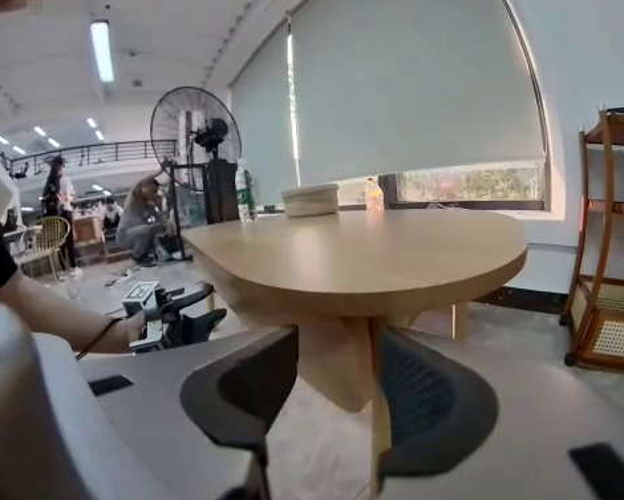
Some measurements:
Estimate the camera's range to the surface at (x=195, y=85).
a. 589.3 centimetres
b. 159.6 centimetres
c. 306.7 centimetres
c
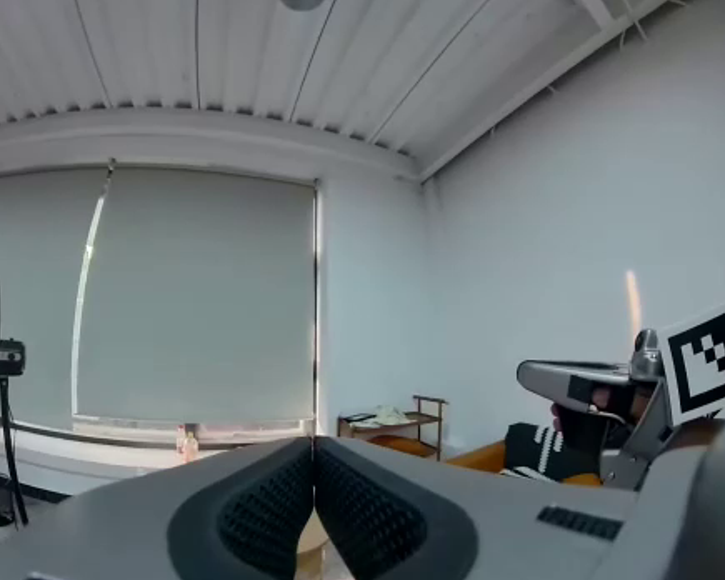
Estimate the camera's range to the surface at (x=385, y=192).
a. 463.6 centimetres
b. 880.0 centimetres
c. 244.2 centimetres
c
